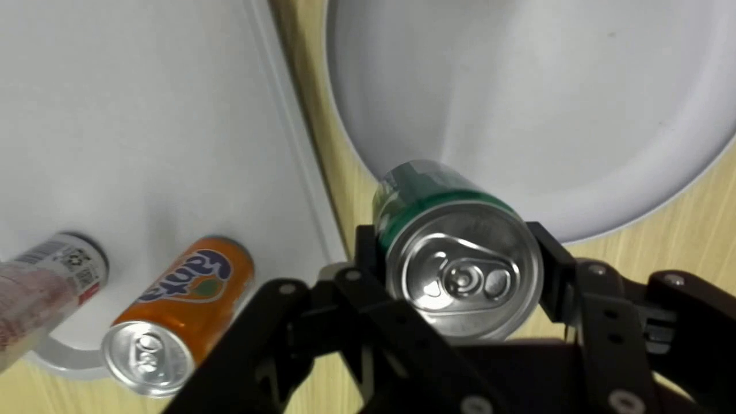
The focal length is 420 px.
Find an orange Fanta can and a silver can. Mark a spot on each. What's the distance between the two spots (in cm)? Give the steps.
Orange Fanta can: pixel (184, 282), depth ≈ 26.2 cm
Silver can: pixel (54, 282), depth ≈ 28.8 cm
Offset in the image plane ≈ 10.1 cm
Depth offset = 28.8 − 26.2 = 2.6 cm
Distance = √(offset in the image plane² + depth offset²) = √(10.1² + 2.6²) = 10.4 cm
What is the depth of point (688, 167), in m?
0.274
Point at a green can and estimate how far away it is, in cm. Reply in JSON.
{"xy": [460, 282], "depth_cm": 14.1}
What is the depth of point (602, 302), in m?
0.097
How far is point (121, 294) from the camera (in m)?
0.350
